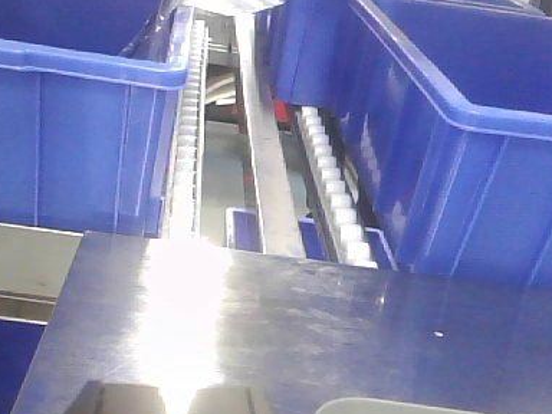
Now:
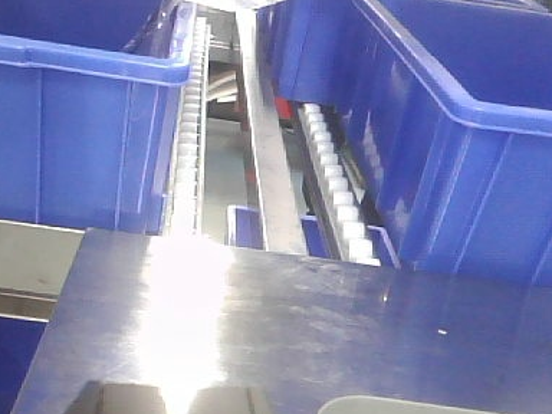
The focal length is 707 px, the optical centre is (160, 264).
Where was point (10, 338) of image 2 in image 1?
[9, 340]
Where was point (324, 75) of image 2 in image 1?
[321, 78]
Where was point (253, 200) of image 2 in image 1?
[251, 202]
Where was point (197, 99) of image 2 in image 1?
[195, 102]
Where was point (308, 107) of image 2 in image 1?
[305, 110]
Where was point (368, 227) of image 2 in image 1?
[366, 230]
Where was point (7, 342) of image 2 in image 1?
[6, 345]
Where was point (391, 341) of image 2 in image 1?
[388, 343]
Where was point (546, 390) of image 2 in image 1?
[543, 391]
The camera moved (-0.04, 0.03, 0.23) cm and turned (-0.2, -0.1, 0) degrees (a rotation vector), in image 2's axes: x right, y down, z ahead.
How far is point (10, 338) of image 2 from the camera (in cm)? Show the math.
Same point in image 1: (9, 340)
Lens distortion: small
With the camera's turn undone = (9, 340) rotated by (0.2, 0.1, 0) degrees = (10, 337)
Disparity in y = 337 - 338 = -1 px, too small to triangulate
Depth ≈ 116.6 cm
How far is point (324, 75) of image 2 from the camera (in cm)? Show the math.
Same point in image 1: (321, 78)
Lens distortion: small
With the camera's turn undone = (321, 78) rotated by (0.2, 0.1, 0) degrees = (322, 75)
Disparity in x = 322 - 324 = -2 px, too small to triangulate
Depth ≈ 88.2 cm
